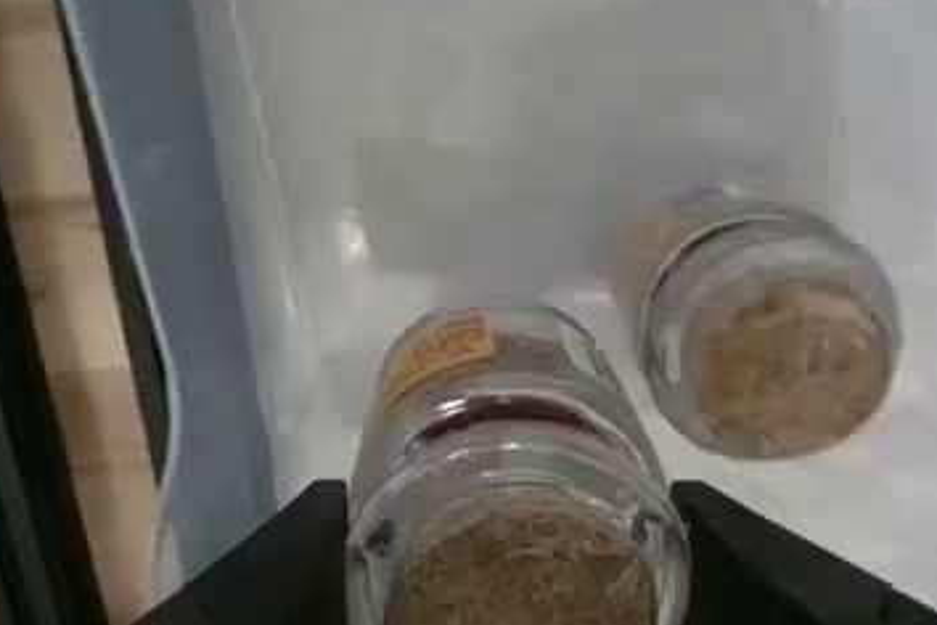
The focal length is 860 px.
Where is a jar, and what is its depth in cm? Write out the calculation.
Pixel: (517, 533)
Edges: (353, 524), (681, 524)
Size in pixels = 681 − 353 = 328 px
Real size ≈ 3.5 cm
Depth = focal length × real size / size in pixels = 860 × 3.5 / 328 = 9.2 cm
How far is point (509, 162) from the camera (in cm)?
18.7
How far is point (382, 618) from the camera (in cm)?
8.7
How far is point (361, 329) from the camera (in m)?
0.20
